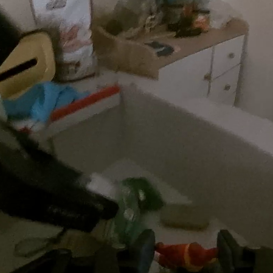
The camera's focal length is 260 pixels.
farther of the box located at (228, 163) and the orange toy located at (188, 256): The box.
3D dist the box located at (228, 163) to the orange toy located at (188, 256): 117 millimeters.
distance camera to point (198, 126): 238 millimeters.
more remote of point (127, 225) and point (272, 108): Point (272, 108).
point (249, 36) distance from point (127, 225): 984 millimeters.
point (249, 36)-point (2, 69) closer to camera: Point (2, 69).
which nearer point (48, 48) or point (133, 96): Point (133, 96).
